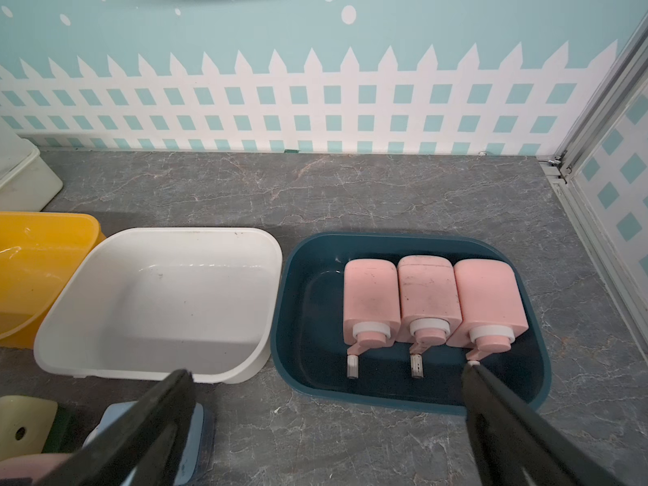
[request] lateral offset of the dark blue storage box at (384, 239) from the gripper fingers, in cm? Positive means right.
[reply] 6.7
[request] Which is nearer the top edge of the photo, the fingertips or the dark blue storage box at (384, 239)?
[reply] the dark blue storage box at (384, 239)
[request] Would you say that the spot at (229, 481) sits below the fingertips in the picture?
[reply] yes
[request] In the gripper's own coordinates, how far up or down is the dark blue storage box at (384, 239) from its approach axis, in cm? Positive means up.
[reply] -5.9
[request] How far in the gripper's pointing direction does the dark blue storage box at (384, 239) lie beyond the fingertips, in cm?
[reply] 22.3
